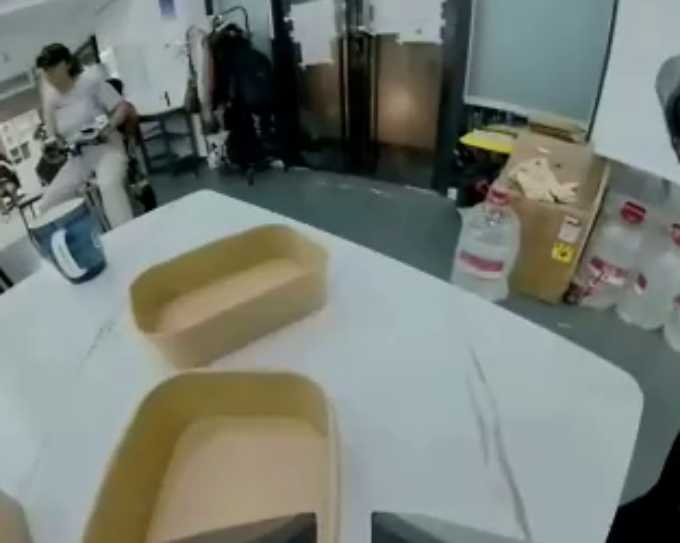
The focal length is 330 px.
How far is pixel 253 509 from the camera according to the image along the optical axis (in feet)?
0.48

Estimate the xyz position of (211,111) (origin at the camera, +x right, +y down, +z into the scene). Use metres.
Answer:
(-1.151, -1.498, 2.910)

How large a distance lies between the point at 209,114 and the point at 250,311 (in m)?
3.45

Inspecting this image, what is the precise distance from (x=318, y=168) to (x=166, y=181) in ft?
5.61

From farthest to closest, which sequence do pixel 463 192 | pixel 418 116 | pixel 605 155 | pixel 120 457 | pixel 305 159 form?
pixel 305 159, pixel 418 116, pixel 463 192, pixel 605 155, pixel 120 457

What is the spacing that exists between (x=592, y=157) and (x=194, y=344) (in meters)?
1.89

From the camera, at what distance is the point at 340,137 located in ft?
9.79

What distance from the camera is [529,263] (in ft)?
4.75

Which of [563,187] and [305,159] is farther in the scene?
[305,159]

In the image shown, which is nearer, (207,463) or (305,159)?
(207,463)

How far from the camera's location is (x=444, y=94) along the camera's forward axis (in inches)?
92.69

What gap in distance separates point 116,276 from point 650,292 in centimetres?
201.9

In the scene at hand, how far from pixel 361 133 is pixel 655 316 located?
8.272 ft

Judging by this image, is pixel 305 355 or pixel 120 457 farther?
pixel 305 355

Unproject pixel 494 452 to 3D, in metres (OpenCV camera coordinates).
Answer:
(0.096, 0.107, 0.166)

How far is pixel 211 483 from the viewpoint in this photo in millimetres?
161

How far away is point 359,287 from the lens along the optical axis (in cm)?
31.6

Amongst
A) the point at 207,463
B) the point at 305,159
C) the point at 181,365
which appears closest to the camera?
the point at 207,463

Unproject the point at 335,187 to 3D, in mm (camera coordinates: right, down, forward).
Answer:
(-38, -710, 2829)

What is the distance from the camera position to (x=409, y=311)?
0.28 m

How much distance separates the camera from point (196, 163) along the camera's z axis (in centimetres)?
359.6

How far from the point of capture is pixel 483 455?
0.17m

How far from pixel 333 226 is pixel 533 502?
6.995ft
